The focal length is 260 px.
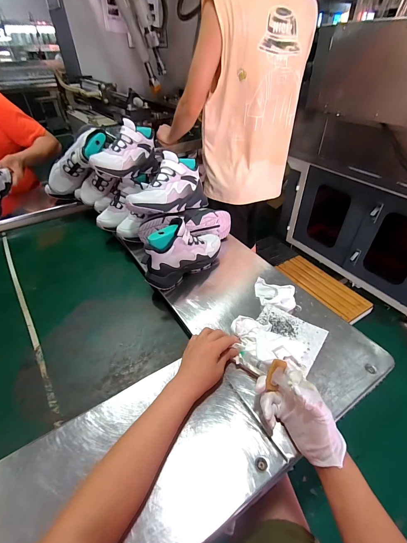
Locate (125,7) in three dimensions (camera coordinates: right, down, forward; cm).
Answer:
(-32.7, -110.8, 115.6)

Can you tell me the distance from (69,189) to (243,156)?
625 mm

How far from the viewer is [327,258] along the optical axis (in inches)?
68.48

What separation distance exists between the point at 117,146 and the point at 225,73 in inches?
15.42

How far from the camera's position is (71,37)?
4.314 feet

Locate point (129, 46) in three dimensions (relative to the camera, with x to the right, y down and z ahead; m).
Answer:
(-0.376, -1.148, 1.394)

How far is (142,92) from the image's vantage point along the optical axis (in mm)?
1532

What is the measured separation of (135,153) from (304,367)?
728 millimetres

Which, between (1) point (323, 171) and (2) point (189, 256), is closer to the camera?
(2) point (189, 256)

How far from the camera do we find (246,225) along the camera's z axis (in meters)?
1.203

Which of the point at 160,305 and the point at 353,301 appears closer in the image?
the point at 160,305

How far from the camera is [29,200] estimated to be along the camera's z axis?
1070 mm

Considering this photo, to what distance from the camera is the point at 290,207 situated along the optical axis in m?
1.824

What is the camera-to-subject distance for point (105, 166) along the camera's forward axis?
748 millimetres

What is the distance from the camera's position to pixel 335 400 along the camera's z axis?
42.6cm

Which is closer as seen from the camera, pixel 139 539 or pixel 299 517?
pixel 139 539

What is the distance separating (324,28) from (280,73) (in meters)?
0.470

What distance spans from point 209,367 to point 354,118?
1.299 m

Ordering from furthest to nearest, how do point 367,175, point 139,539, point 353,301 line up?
point 367,175 > point 353,301 > point 139,539

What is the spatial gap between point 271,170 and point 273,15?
16.70 inches

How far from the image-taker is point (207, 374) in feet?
1.346

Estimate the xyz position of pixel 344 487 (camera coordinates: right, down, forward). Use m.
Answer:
(0.178, 0.272, 0.313)

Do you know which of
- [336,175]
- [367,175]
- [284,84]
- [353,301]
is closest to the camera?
[284,84]
